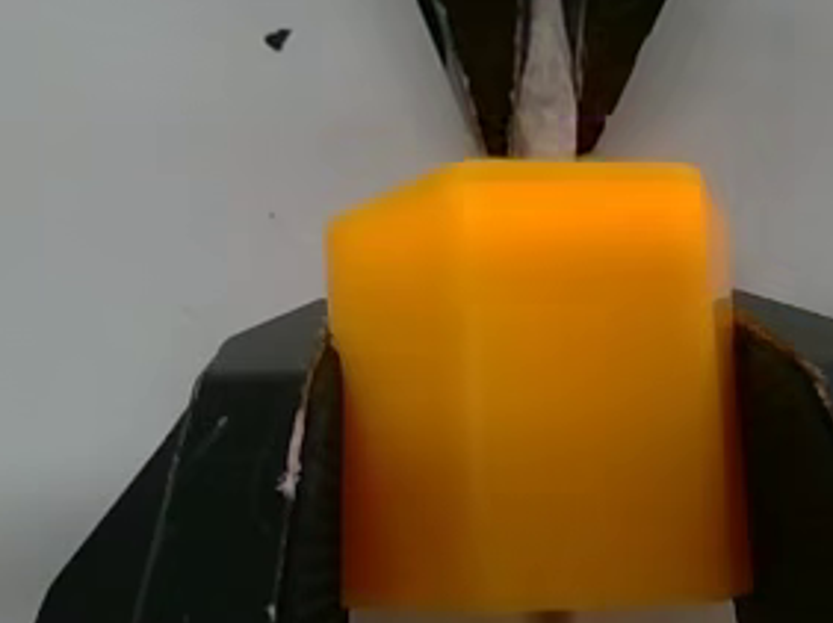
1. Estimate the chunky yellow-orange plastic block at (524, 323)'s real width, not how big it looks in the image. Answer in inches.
1.1in
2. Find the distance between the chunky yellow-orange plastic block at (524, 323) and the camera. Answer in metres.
0.077m
